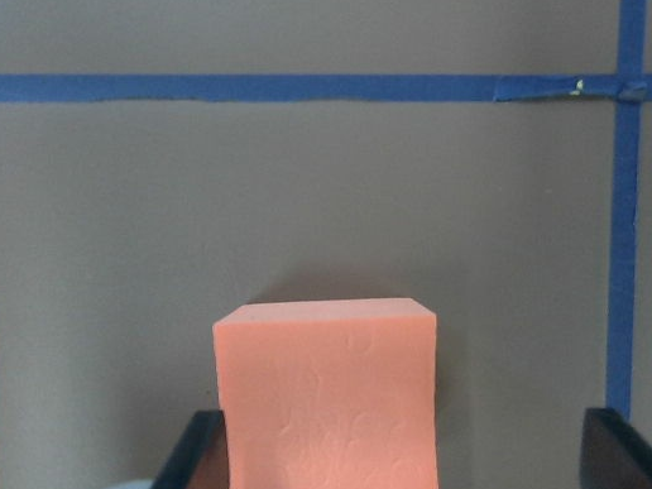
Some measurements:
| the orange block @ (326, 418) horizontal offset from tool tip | left by 2.1 centimeters |
